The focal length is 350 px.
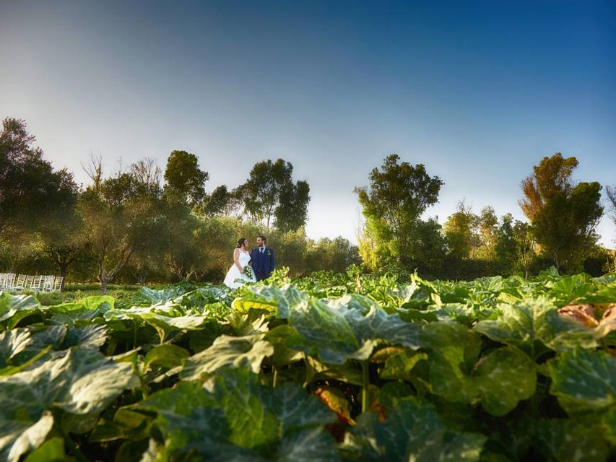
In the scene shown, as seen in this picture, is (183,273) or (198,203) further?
(198,203)

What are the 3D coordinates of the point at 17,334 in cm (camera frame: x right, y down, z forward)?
(-76, 27, 95)

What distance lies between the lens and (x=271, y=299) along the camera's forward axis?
943mm

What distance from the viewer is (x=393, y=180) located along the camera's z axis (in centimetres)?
2619

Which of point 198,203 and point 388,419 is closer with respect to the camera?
point 388,419

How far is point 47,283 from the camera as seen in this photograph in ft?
79.2

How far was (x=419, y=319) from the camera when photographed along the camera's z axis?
90 centimetres

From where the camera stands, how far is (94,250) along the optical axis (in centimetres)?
2411

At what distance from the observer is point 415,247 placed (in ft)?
78.4

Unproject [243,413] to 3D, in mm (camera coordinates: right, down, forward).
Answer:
(-103, 290, 560)

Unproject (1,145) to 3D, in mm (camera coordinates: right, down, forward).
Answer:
(-16048, -4491, 19005)

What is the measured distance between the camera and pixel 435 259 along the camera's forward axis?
24.0 metres

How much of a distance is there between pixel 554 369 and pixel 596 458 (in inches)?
4.9

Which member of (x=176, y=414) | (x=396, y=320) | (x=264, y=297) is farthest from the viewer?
(x=264, y=297)

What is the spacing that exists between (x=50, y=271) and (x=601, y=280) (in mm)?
41088

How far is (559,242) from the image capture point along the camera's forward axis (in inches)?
956

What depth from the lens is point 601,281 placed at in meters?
1.46

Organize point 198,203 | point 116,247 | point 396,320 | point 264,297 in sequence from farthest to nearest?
point 198,203 > point 116,247 > point 264,297 > point 396,320

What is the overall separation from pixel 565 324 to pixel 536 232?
2916 cm

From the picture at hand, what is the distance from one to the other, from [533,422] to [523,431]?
0.02 m

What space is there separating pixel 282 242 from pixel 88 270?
18703 mm

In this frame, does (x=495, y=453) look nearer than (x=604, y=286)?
Yes

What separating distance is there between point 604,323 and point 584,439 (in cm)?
31
